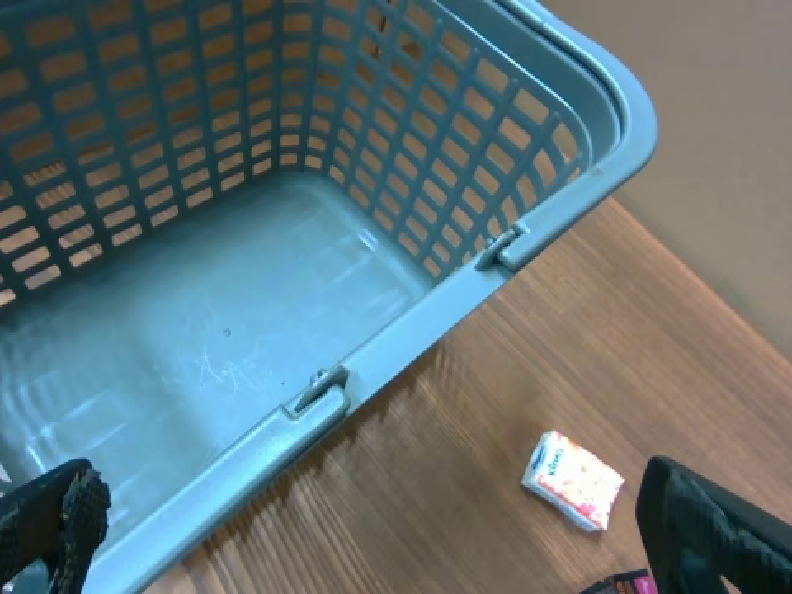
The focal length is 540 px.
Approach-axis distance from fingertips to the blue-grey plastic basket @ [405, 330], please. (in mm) 107 mm
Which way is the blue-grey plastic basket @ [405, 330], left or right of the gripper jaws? Right
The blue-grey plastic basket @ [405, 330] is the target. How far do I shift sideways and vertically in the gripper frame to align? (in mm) Right: 13 mm / down: 28 mm
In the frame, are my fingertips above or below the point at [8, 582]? Above
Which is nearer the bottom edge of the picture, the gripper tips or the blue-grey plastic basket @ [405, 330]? The gripper tips
